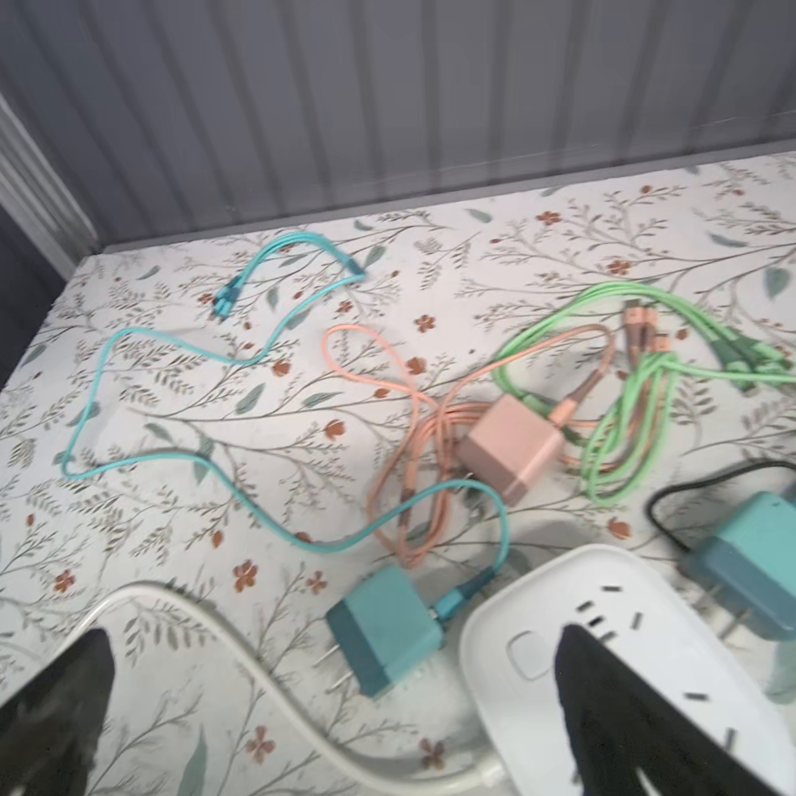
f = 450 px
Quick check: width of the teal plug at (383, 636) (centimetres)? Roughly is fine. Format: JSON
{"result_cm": 4}

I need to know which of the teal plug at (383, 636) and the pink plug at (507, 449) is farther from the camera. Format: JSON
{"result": "pink plug"}

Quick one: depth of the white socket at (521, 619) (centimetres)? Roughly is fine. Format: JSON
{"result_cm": 20}

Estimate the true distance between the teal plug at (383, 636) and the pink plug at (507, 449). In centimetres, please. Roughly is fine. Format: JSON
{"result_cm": 11}

